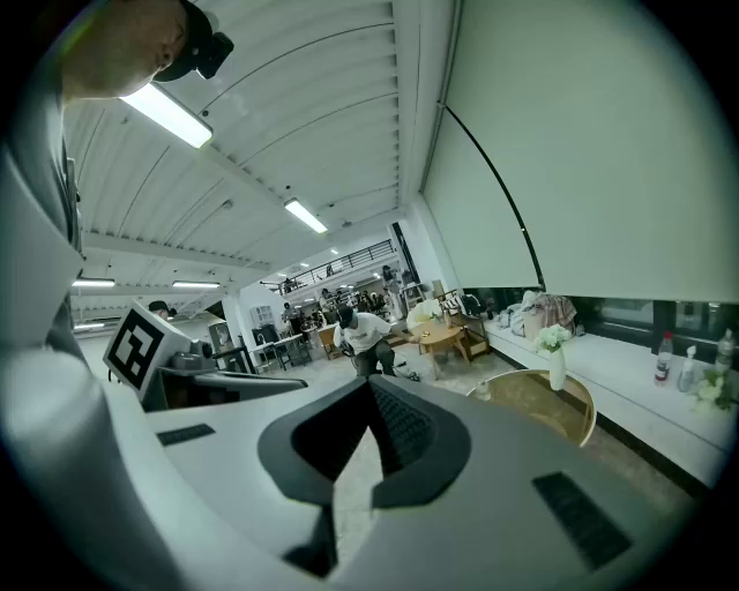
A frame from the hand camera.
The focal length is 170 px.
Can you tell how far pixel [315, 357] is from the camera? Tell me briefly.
The range from the camera to pixel [315, 357] is 4.43 meters.
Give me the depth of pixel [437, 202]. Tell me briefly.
From where the picture was taken, pixel [437, 202] is about 2.44 meters away.
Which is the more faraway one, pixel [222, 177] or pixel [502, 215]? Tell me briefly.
In this photo, of pixel [222, 177] and pixel [502, 215], the more distant one is pixel [222, 177].
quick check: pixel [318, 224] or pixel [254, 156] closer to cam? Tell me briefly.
Of pixel [318, 224] and pixel [254, 156], the lower depth value goes to pixel [254, 156].
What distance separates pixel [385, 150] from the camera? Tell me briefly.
The camera is separated from pixel [385, 150] by 2.02 meters.
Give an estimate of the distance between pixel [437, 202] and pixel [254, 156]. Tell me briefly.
The actual distance between pixel [437, 202] and pixel [254, 156] is close to 2.52 meters.
